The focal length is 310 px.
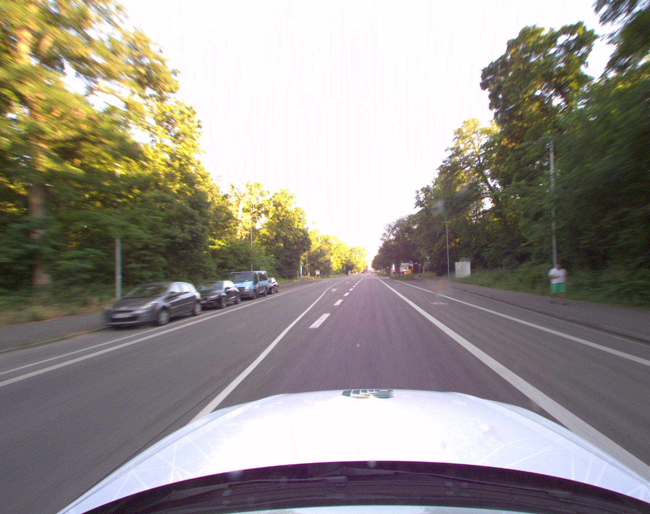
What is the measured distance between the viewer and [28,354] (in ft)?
25.2

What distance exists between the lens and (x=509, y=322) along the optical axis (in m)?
8.34

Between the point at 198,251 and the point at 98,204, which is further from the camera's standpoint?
the point at 198,251

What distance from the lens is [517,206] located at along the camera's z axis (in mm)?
16407

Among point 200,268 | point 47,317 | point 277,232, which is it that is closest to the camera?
point 47,317

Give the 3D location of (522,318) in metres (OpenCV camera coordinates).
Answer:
(6.28, 1.93, 9.13)

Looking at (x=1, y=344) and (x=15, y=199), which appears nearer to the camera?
(x=1, y=344)

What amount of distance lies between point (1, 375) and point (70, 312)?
9998 millimetres

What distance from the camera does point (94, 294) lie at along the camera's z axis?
55.6ft

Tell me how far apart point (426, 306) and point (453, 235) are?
38517mm

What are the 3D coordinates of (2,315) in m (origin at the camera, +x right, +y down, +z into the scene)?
(-10.70, 1.97, 11.95)

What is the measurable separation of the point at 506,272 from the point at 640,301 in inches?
738

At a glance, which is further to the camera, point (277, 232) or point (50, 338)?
point (277, 232)

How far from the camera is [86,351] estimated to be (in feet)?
25.1

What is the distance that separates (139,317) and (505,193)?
17500mm

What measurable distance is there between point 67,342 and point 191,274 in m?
22.2

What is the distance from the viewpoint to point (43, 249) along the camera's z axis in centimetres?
1443

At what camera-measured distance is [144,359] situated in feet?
20.6

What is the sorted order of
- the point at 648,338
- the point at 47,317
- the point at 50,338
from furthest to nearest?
the point at 47,317, the point at 50,338, the point at 648,338

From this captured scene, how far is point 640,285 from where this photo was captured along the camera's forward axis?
407 inches

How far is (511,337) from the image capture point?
6623mm

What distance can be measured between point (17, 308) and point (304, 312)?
9.97 m

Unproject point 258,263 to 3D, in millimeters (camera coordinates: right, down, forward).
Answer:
(-7927, 908, 39940)
